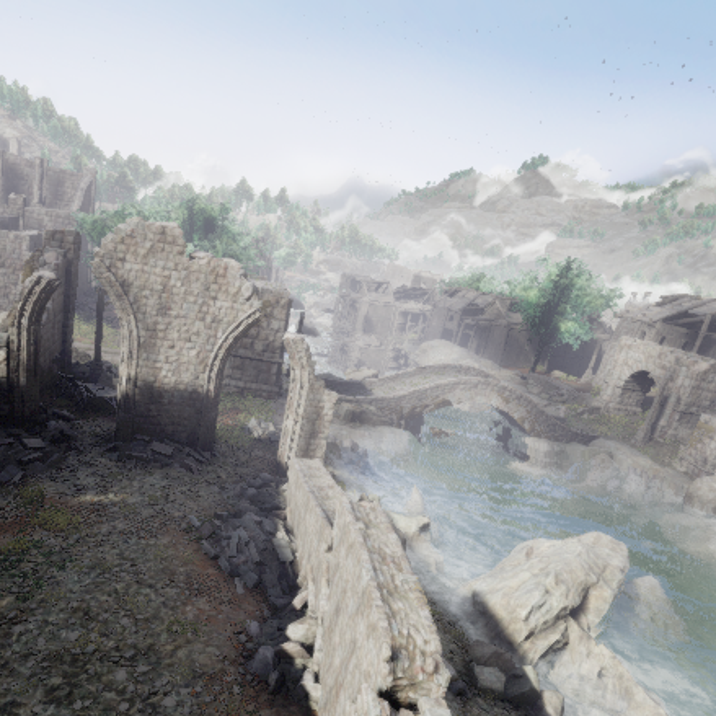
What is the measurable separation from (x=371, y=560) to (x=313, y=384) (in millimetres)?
11680

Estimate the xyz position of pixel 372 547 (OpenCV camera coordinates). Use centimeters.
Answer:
(23, 316, 834)

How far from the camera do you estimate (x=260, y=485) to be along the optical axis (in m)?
16.7

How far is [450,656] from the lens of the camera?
38.6 ft

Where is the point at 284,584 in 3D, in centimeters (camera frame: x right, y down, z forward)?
(-176, 544, 1180)

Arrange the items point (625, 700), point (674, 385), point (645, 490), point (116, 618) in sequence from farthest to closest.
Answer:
point (674, 385) → point (645, 490) → point (625, 700) → point (116, 618)

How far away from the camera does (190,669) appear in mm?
8248

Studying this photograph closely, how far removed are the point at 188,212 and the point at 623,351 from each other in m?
41.8

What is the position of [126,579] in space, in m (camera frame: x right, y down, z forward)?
(-4.94, 4.74, 10.35)

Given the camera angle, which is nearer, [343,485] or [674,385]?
[343,485]

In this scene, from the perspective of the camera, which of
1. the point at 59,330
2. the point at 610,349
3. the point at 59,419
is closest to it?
the point at 59,419

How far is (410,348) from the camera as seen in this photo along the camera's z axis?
79271 millimetres

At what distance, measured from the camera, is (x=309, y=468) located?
1511cm

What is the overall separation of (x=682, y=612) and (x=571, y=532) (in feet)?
25.1

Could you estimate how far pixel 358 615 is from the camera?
731cm

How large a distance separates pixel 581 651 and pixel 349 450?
15.1 m

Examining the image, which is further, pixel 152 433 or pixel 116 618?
pixel 152 433

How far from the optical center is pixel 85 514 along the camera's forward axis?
41.6ft

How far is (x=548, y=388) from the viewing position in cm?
5339

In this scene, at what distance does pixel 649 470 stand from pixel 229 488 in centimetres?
2937

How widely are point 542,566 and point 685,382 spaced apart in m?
29.2

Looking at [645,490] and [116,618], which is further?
[645,490]

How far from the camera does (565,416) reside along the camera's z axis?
4406 centimetres
